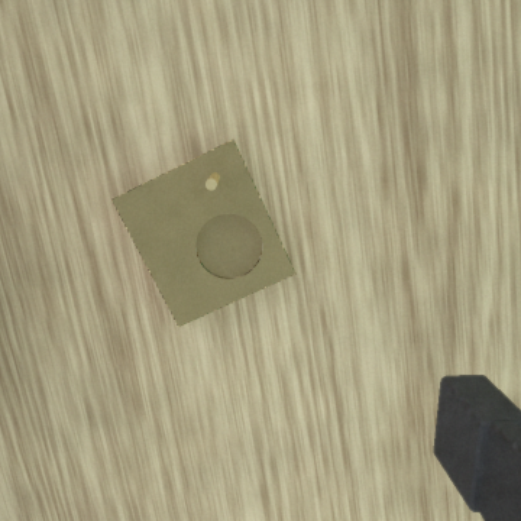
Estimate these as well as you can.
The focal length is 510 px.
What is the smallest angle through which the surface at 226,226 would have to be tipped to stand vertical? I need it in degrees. 90 deg
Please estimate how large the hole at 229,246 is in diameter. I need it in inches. 1.4 inches
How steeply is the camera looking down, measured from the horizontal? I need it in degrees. 77 deg
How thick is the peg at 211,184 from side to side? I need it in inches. 0.2 inches
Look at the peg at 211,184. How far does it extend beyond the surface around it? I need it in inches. 1.7 inches
